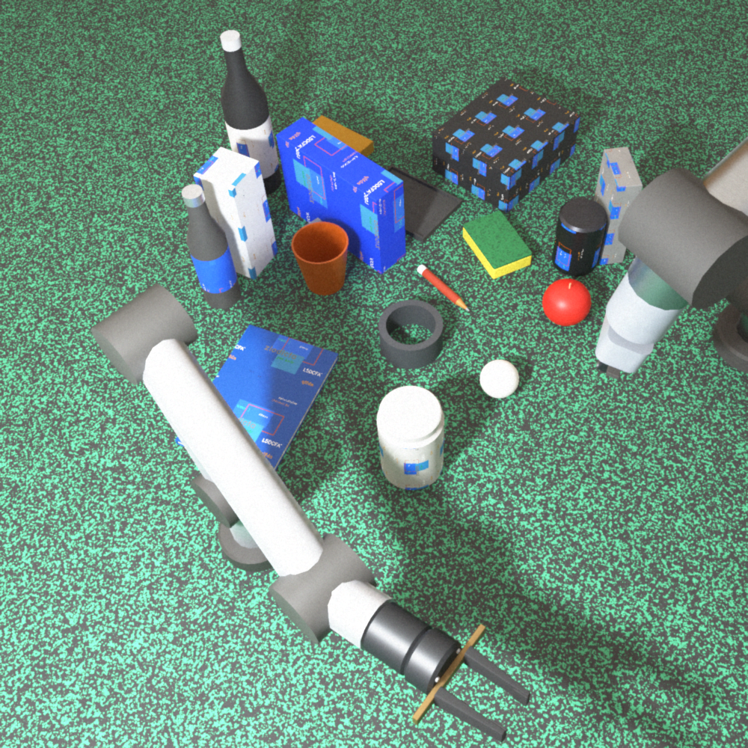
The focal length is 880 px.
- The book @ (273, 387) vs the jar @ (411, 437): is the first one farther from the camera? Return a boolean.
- True
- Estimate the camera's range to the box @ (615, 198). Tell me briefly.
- Roughly 132 centimetres from the viewpoint.
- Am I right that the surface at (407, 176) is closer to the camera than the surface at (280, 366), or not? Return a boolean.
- False
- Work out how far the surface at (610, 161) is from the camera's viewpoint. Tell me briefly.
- Depth: 134 centimetres.
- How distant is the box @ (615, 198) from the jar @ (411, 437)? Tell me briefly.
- 51 centimetres
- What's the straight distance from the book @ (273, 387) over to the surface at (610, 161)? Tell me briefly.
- roughly 62 centimetres
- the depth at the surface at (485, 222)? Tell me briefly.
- Approximately 147 centimetres.
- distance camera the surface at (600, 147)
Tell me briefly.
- Somewhere near 161 centimetres.
